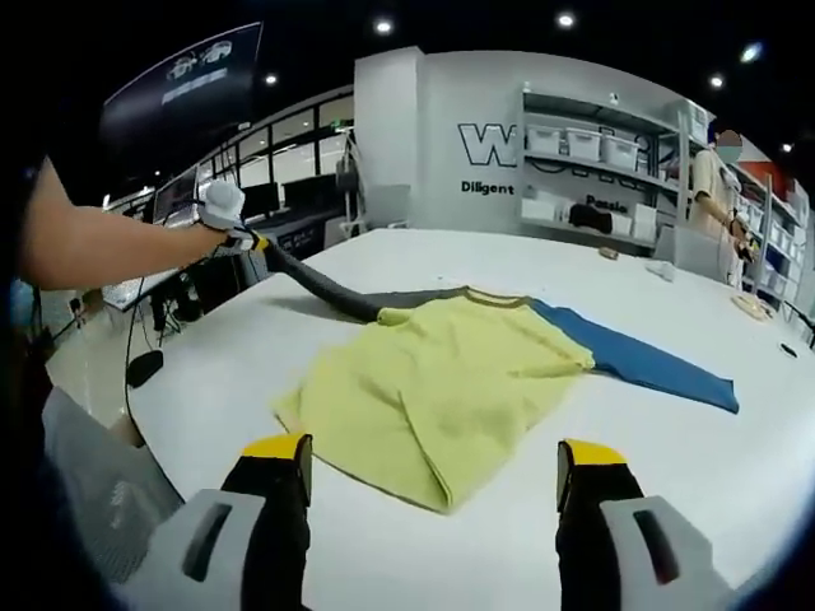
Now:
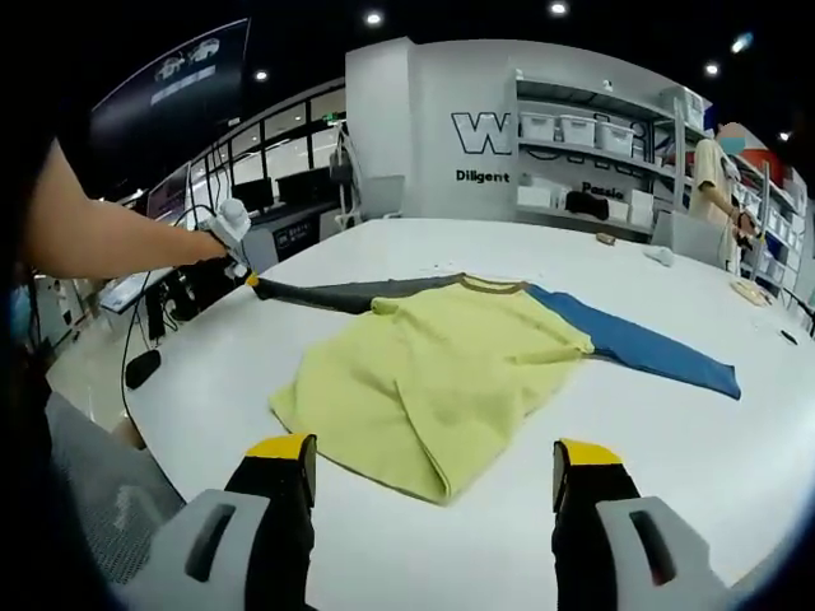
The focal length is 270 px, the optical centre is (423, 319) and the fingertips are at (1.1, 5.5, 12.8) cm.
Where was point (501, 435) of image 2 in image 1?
[503, 447]
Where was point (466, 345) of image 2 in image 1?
[470, 358]
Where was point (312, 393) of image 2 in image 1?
[317, 401]
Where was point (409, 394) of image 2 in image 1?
[413, 404]
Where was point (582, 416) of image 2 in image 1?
[583, 431]
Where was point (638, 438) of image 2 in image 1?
[640, 451]
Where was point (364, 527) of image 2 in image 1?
[365, 533]
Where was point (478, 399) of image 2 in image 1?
[480, 411]
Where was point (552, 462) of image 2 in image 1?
[556, 462]
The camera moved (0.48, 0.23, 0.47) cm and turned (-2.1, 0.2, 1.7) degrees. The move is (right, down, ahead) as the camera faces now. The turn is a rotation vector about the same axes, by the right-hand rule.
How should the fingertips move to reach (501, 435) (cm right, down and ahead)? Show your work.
Same point in image 1: (503, 447)
Lens distortion: too large to triangulate
Depth ≈ 21.0 cm
Right of the camera ≈ 6.7 cm
Down from the camera ≈ 10.0 cm
From the fingertips = (right, down, depth) - fingertips = (6.7, 10.0, 21.0) - (1.1, 5.5, 12.8) = (5.6, 4.5, 8.2) cm
Would the fingertips close on that exact spot? no
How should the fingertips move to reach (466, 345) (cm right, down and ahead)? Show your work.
Same point in image 1: (470, 358)
Lens distortion: small
Without the rotation = (470, 358) rotated by (2.1, -0.2, -1.7) degrees = (470, 347)
Disparity in x = 470 - 466 = 4 px, too small to triangulate
Depth ≈ 32.7 cm
Right of the camera = (x - centre x) × depth / focal length = (466 - 423) × 32.7 / 270 = 5.2 cm
Down from the camera = (y - centre y) × depth / focal length = (345 - 319) × 32.7 / 270 = 3.1 cm
From the fingertips = (right, down, depth) - fingertips = (5.2, 3.1, 32.7) - (1.1, 5.5, 12.8) = (4.1, -2.4, 19.9) cm
Would the fingertips close on that exact spot? no
